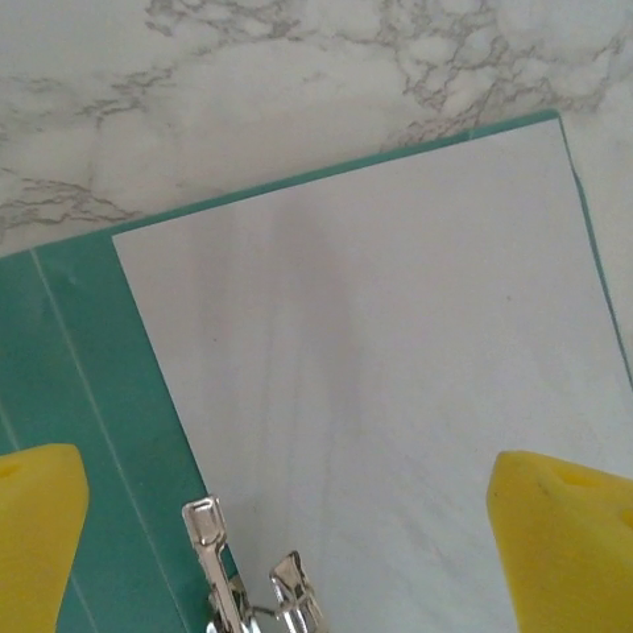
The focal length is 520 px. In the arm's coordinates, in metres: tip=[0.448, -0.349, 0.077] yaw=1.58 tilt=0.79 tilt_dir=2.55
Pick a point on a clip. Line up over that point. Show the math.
Clip: at (212, 554)
Where the gripper would land: (187, 439)
Gap right in the image ≈ 0.003 m
Gap up in the image ≈ -0.028 m
Image right, in the arm's axes = (cos(yaw), sin(yaw)) = (cos(1.58), sin(1.58)) = (-0.009, 1.000)
Image up, in the arm's axes = (-sin(yaw), cos(yaw)) = (-1.000, -0.009)
Move = gap right × image right + gap up × image up = 0.003 × (-0.009, 1.000) + (-0.028) × (-1.000, -0.009) = (0.028, 0.003) m
New position = tip + move = (0.448, -0.349) + (0.028, 0.003) = (0.476, -0.346) m
Length of the move = √(0.028² + 0.003²) = 0.028 m
Lined up to begin with (within 0.02 m)? 0.028 ≥ 0.02, so no
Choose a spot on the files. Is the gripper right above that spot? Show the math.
Files: at (391, 356)
Where the gripper would land: (187, 439)
Gap right in the image ≈ 0.073 m
Gap up in the image ≈ 0.024 m
Image right, in the arm's axes = (cos(yaw), sin(yaw)) = (cos(1.58), sin(1.58)) = (-0.009, 1.000)
Image up, in the arm's axes = (-sin(yaw), cos(yaw)) = (-1.000, -0.009)
Move = gap right × image right + gap up × image up = 0.073 × (-0.009, 1.000) + 0.024 × (-1.000, -0.009) = (-0.025, 0.073) m
New position = tip + move = (0.448, -0.349) + (-0.025, 0.073) = (0.423, -0.276) m
Length of the move = √((-0.025)² + 0.073²) = 0.077 m
Lined up (within 0.02 m)? 0.077 ≥ 0.02, so no
